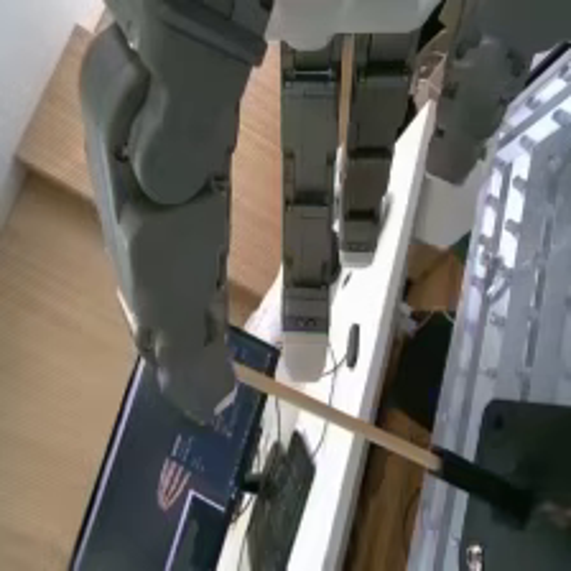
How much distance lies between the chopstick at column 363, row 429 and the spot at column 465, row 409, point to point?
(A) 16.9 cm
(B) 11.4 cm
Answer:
B
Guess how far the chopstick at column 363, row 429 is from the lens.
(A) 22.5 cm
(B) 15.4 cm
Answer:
B
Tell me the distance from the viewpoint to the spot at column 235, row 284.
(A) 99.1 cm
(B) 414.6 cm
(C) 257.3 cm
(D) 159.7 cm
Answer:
C
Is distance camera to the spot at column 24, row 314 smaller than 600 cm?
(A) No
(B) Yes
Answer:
B
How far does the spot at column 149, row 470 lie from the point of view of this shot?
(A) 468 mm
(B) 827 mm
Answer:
B
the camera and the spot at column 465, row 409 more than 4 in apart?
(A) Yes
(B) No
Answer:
A
